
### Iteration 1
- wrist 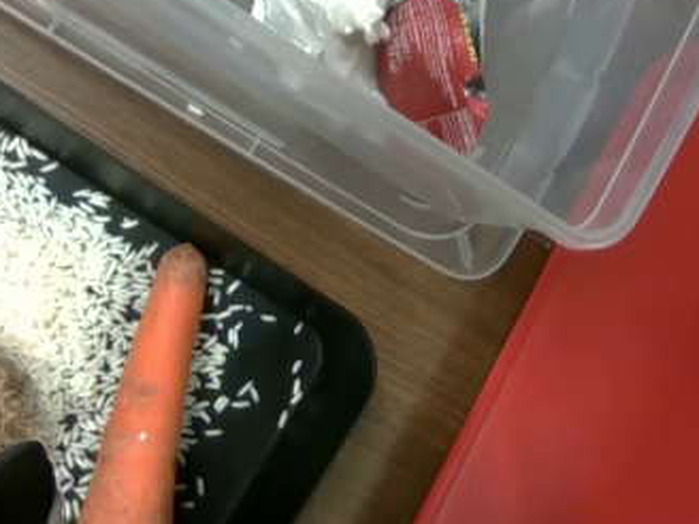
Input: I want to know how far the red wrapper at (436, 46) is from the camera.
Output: 24.1 centimetres from the camera.
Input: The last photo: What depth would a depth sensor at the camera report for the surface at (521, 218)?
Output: Looks like 20.8 centimetres.
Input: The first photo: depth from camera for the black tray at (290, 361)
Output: 28.5 centimetres, roughly.

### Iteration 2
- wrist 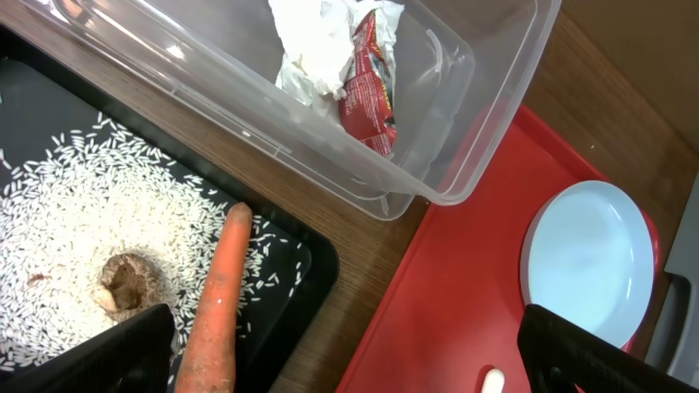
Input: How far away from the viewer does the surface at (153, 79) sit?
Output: Somewhere near 24.9 centimetres.
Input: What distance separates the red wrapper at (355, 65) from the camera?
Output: The camera is 24.5 centimetres from the red wrapper at (355, 65).
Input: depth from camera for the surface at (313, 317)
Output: 25.9 centimetres or so.
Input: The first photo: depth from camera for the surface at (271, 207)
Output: I'd say 28.4 centimetres.
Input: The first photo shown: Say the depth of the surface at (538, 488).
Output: Somewhere near 31.6 centimetres.
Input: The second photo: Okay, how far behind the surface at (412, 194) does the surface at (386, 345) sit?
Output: It's 7.9 centimetres deeper.
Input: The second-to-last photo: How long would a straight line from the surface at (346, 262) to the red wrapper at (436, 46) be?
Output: ~9.8 centimetres
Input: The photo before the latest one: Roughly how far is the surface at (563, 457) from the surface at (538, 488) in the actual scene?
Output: Around 1.9 centimetres.
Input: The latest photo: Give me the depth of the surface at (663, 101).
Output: Somewhere near 44.6 centimetres.
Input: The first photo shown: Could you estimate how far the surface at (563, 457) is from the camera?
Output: I'd estimate 32.0 centimetres.
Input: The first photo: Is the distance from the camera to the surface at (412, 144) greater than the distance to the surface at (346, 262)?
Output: no
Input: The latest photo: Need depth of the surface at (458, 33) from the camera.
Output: The surface at (458, 33) sits about 32.7 centimetres away.
